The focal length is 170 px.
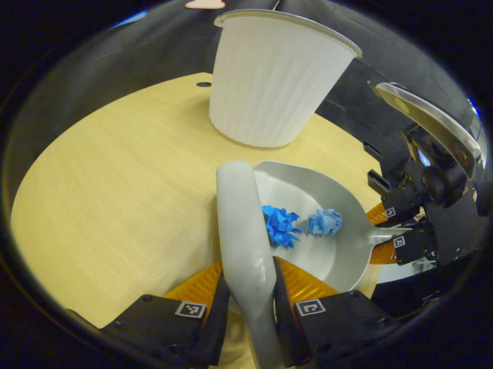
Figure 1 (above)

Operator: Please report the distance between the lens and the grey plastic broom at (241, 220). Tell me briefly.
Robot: About 0.123 m.
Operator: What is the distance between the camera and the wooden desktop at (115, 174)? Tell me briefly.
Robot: It's 0.214 m away.
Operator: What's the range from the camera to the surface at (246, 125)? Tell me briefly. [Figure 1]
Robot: The camera is 0.273 m from the surface at (246, 125).
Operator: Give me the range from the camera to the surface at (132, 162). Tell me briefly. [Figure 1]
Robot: About 0.235 m.
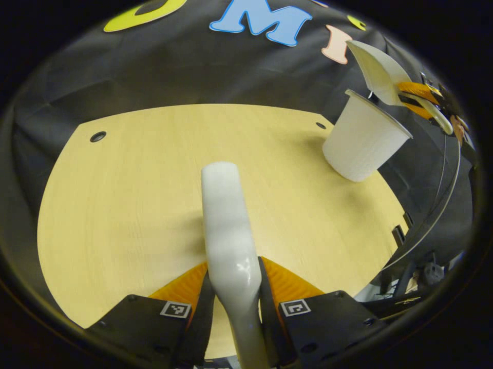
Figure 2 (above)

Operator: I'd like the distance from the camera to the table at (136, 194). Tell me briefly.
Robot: Roughly 0.243 m from the viewpoint.
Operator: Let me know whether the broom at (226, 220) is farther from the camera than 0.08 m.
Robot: yes
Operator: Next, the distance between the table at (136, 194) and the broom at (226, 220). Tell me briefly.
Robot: Close to 0.220 m.
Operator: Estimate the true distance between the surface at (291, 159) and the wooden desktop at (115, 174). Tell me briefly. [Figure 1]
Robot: My estimate is 0.343 m.
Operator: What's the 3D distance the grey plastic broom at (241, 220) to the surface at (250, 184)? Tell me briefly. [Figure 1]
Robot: They're about 0.039 m apart.
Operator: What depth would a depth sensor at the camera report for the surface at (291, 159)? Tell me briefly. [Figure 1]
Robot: It's 0.330 m away.
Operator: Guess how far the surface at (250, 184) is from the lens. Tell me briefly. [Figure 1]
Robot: 0.144 m, roughly.
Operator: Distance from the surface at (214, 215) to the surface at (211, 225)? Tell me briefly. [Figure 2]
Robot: Looks like 0.009 m.
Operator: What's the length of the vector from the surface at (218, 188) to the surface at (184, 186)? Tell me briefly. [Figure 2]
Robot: Looks like 0.171 m.
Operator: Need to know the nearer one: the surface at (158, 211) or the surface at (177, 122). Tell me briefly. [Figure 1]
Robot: The surface at (158, 211), by the look of it.
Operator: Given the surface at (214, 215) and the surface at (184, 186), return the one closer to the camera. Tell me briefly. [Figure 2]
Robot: Pretty sure it's the surface at (214, 215).
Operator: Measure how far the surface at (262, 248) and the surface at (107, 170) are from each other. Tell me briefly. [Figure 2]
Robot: roughly 0.359 m
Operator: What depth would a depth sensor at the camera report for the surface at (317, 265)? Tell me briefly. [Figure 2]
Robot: Approximately 0.241 m.
